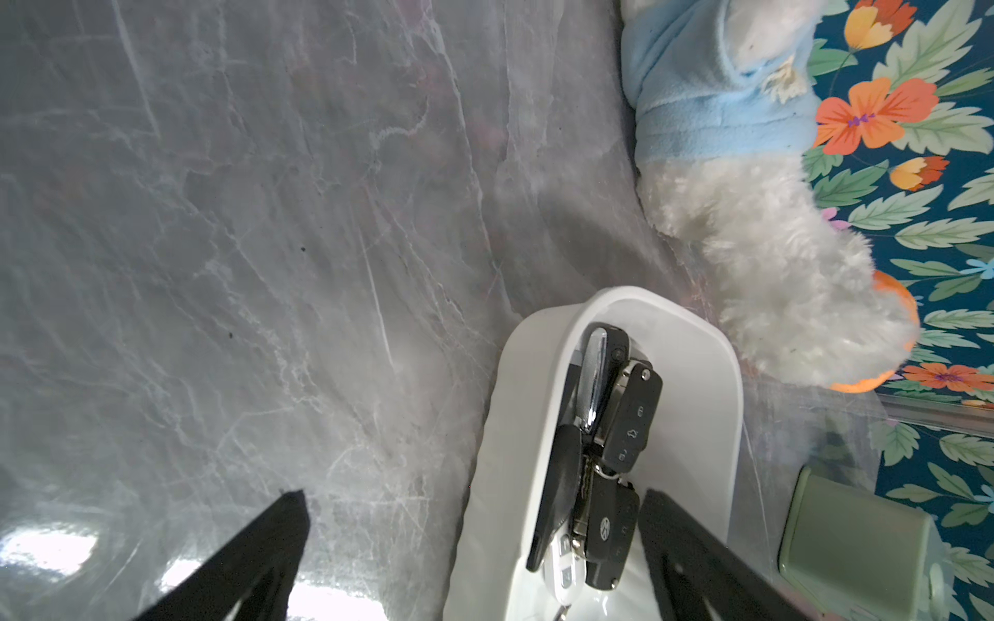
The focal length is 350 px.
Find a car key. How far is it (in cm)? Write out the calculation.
Location: (629, 412)
Edges: (608, 470), (649, 367)
Size in pixels = √((649 - 608)² + (470 - 367)²) = 111 px
True size ≈ 6.4 cm
Distance = focal length · true size / size in pixels = 350 · 6.4 / 111 = 20.2 cm
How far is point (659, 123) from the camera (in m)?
0.215
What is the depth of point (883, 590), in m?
0.347
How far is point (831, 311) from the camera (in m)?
0.167
